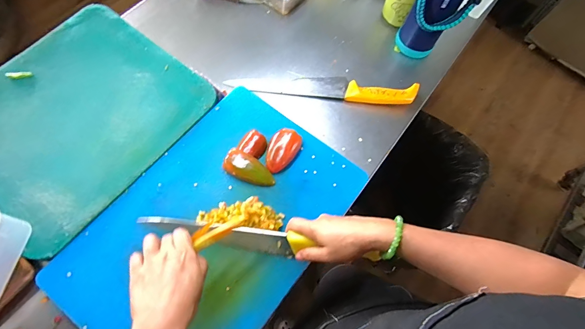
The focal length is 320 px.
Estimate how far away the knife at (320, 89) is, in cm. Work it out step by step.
Edges: (223, 81), (415, 97)
Real size across the line of sight ≈ 38.1 cm
Size in the image = sqrt((415 - 223)^2 + (97 - 81)^2) = 193 px
Distance from the camera = focal length * real size / size in the image = 320 * 38.1 / 193 = 63.2 cm
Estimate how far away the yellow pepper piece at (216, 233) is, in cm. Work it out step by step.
Edges: (192, 246), (244, 215)
Real size across the line of sight ≈ 8.0 cm
Size in the image = sqrt((244 - 192)^2 + (246 - 215)^2) = 61 px
Distance from the camera = focal length * real size / size in the image = 320 * 8.0 / 61 = 42.0 cm
